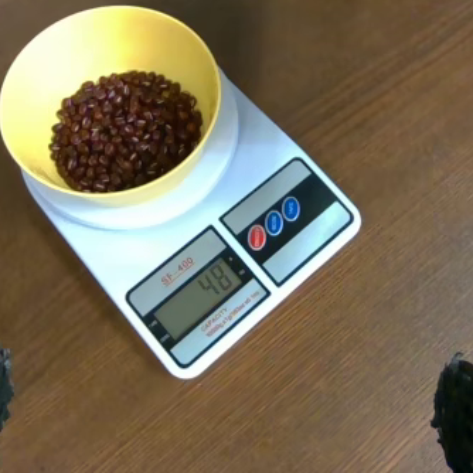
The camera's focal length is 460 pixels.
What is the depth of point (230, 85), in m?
0.310
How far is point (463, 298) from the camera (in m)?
0.290
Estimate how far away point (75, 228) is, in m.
0.285
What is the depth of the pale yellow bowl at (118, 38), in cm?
25.7
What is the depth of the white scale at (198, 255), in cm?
29.4
